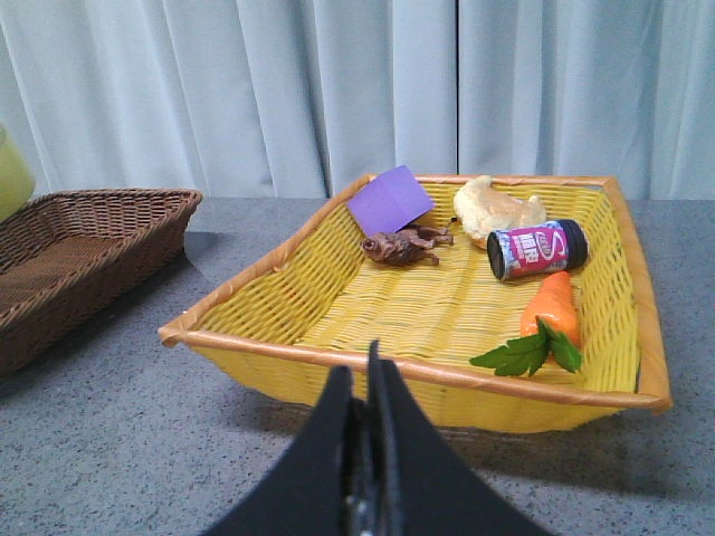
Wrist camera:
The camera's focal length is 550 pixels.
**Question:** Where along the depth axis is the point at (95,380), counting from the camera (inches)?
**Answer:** 17.8in

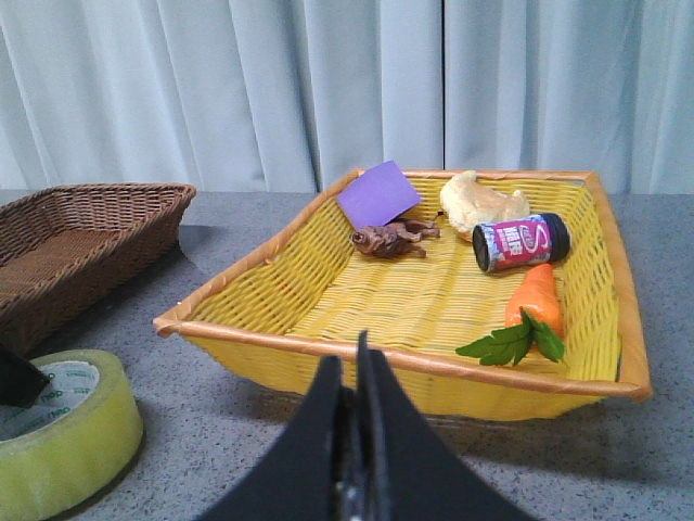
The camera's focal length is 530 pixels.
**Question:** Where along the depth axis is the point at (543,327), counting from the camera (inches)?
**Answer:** 13.9in

